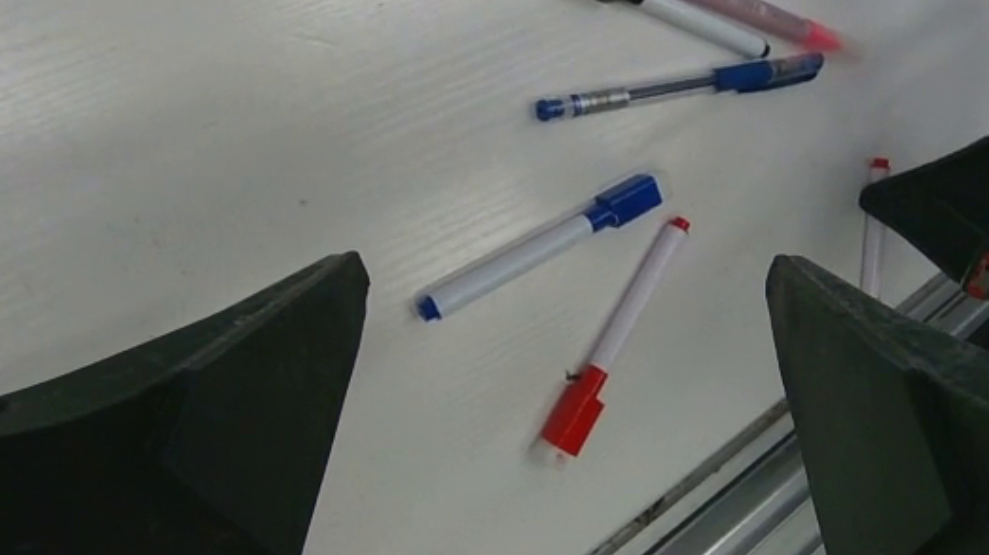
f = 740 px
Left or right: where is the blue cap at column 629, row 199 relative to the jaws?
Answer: For the blue cap at column 629, row 199, it's right.
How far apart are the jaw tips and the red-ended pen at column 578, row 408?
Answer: 15.2 centimetres, roughly.
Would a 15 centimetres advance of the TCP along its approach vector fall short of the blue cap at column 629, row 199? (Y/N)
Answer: N
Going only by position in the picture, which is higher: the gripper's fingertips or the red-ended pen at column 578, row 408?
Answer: The gripper's fingertips are higher in the picture.
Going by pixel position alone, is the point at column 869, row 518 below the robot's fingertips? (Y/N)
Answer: Y.
